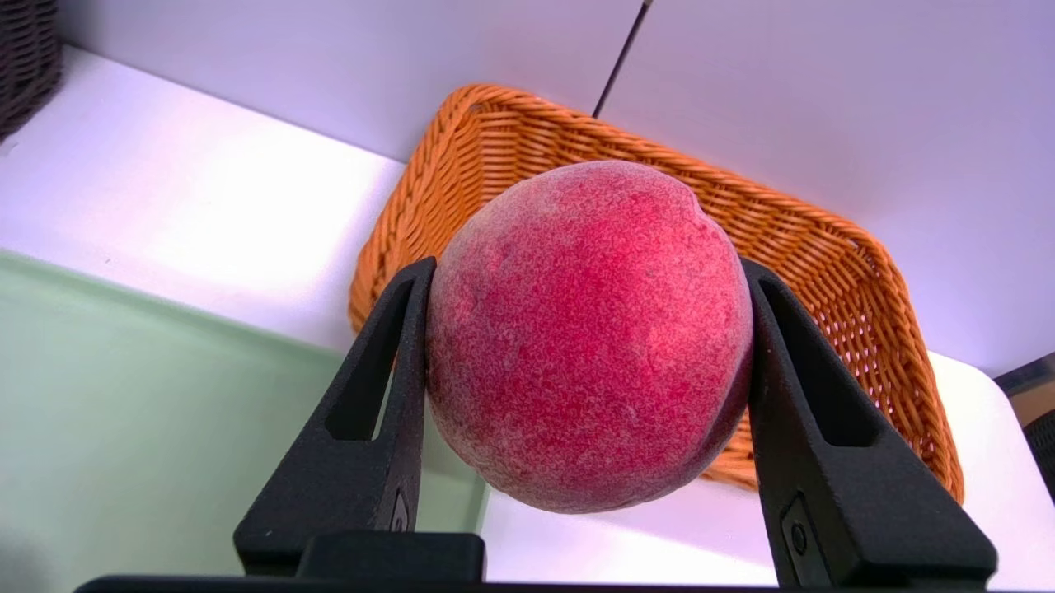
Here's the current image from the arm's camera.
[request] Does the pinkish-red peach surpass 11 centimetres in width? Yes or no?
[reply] no
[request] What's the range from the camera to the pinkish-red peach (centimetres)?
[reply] 9.1 centimetres
